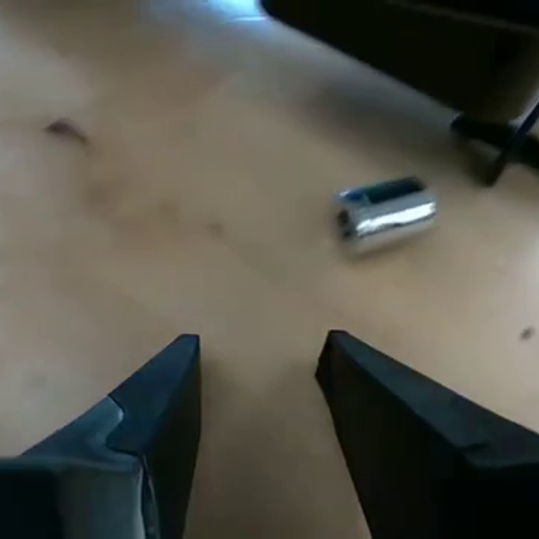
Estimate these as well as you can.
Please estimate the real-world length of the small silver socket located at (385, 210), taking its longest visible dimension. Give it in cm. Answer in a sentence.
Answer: Lengthwise, the small silver socket located at (385, 210) comes in at around 2.6 centimetres.
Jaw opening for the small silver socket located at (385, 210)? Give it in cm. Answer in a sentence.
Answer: The small silver socket located at (385, 210) is approximately 1.6 centimetres in width.
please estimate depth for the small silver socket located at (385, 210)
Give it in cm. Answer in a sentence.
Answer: The camera is separated from the small silver socket located at (385, 210) by 12.6 centimetres.
